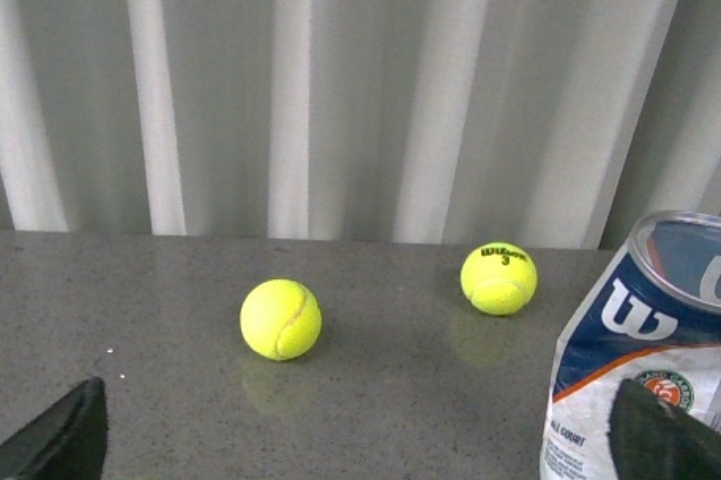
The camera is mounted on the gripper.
In the direction the gripper is pointing, how far off is the can at (660, 375)?
I'd say 17.4 cm.
What's the left-right separation from the fingertips to the can at (660, 375)?
My estimate is 17.9 cm right.
